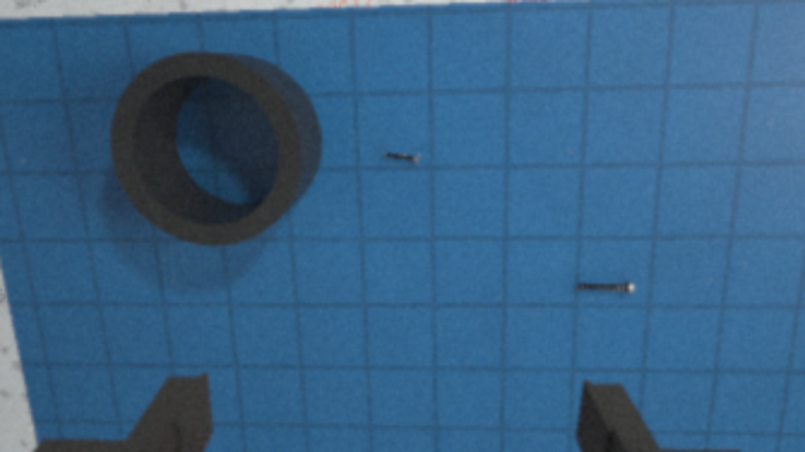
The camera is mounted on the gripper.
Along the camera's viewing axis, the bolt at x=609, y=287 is 33 centimeters out.
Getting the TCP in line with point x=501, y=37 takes 5 centimeters to the right and 6 centimeters up.
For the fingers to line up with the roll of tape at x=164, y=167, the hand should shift 13 centimeters to the left.
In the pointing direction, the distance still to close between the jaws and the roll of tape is 21 centimeters.
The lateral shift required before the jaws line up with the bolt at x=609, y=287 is 12 centimeters to the right.
